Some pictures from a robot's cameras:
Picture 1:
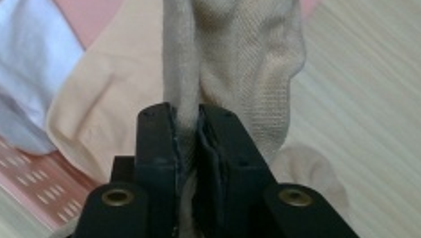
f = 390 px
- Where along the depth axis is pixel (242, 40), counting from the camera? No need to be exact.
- about 13 cm
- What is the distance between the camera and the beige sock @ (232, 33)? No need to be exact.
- about 13 cm
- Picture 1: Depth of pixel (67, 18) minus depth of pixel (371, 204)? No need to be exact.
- about -4 cm
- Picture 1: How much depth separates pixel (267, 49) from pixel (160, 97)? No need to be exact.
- about 14 cm
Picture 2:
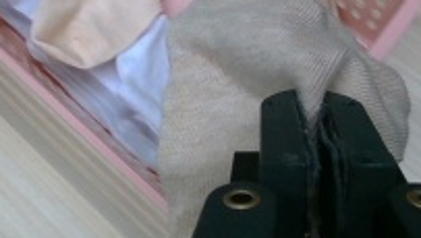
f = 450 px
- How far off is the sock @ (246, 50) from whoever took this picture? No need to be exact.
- about 13 cm
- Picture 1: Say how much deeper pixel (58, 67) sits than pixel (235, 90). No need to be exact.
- about 13 cm
